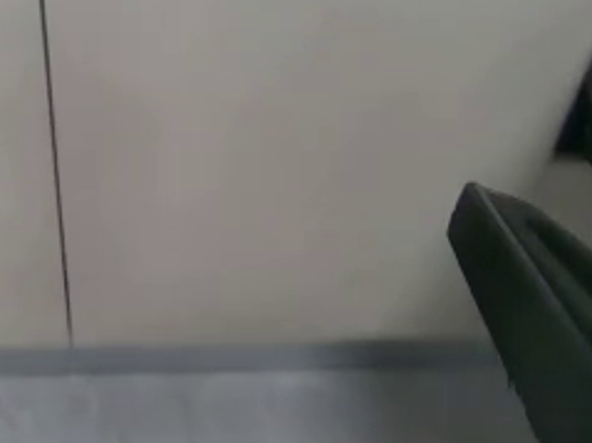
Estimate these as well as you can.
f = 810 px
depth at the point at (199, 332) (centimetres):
82.6
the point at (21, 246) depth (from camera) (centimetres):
68.9
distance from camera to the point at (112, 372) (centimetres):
93.0
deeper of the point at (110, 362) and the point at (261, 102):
point at (110, 362)
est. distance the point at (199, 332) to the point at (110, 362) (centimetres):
16.3
